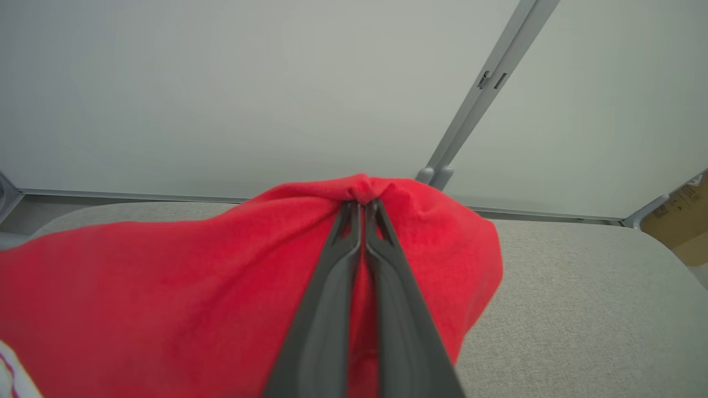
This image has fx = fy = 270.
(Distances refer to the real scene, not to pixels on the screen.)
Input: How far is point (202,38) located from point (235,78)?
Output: approximately 5.8 centimetres
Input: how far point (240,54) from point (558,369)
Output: approximately 49.4 centimetres
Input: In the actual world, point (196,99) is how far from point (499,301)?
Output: approximately 45.5 centimetres
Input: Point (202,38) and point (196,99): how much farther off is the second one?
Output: approximately 5.1 centimetres
